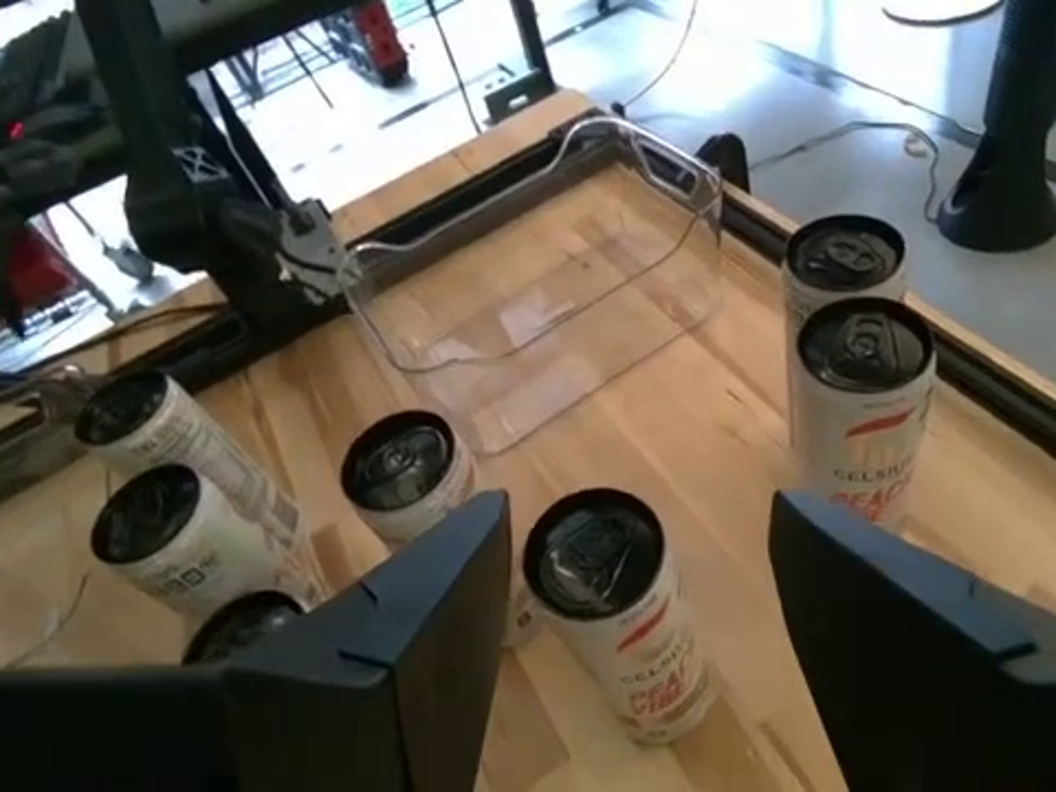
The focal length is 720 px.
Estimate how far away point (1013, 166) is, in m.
1.563
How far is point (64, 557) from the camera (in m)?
0.545
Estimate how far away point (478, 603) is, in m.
0.083
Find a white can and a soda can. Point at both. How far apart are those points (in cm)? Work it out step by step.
White can: at (146, 427), depth: about 37.8 cm
Soda can: at (845, 249), depth: about 33.8 cm
Gap in the image plane: about 36.8 cm
Depth gap = 37.8 - 33.8 = 4.0 cm
Straight-line distance = sqrt(gap in the image plane^2 + depth gap^2) = sqrt(36.8^2 + 4.0^2) = 37.0 cm
